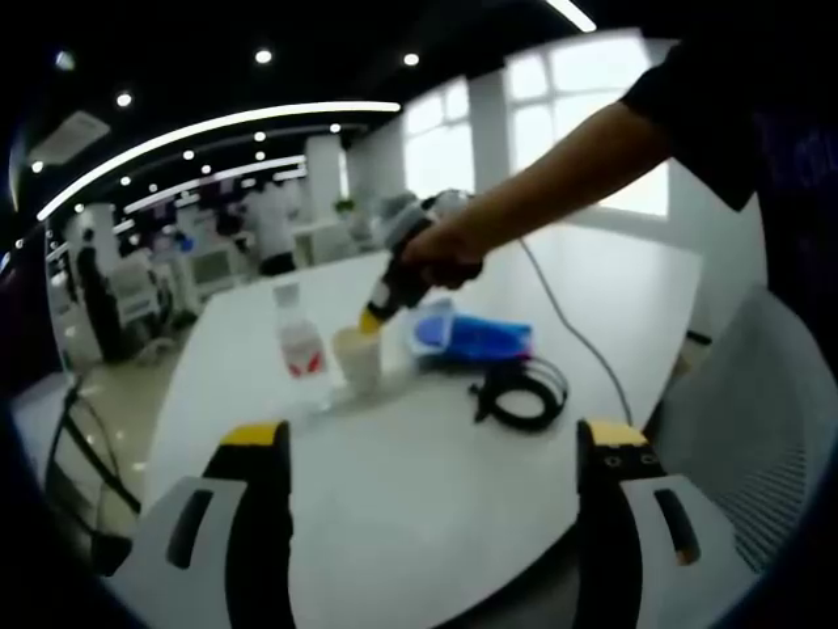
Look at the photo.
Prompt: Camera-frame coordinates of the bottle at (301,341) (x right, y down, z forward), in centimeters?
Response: [-14.9, 4.0, 29.9]

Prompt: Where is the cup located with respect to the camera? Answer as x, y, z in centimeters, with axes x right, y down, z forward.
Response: [-9.1, 5.4, 33.7]

